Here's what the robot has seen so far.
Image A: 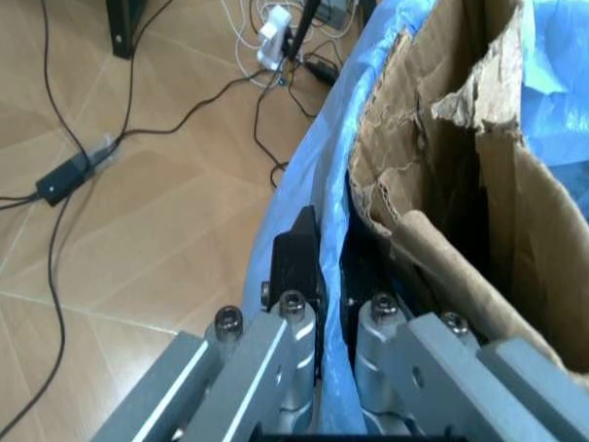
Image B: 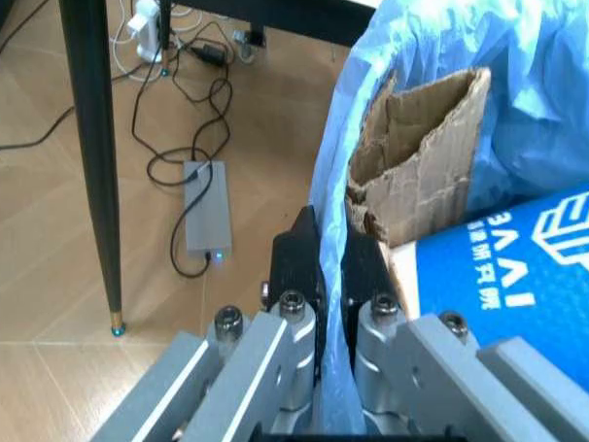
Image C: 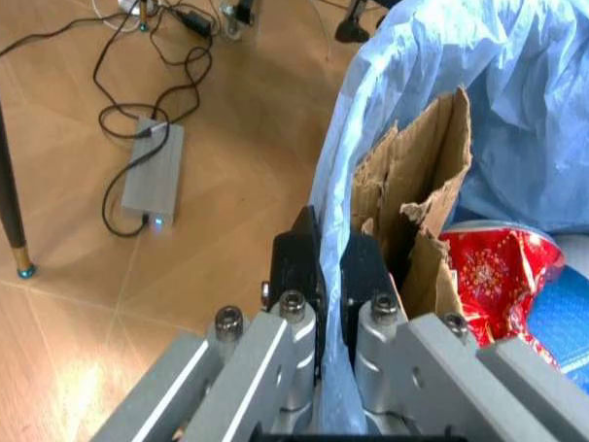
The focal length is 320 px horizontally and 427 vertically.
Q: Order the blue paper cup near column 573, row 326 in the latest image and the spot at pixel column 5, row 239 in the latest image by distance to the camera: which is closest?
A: Looks like the blue paper cup near column 573, row 326 in the latest image.
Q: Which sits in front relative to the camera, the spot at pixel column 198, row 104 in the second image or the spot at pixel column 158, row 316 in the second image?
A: The spot at pixel column 158, row 316 in the second image is closest.
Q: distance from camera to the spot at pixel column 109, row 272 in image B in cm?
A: Looks like 64.6 cm.
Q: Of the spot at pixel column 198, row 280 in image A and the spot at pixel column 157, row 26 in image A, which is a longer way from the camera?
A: I'd go with the spot at pixel column 157, row 26 in image A.
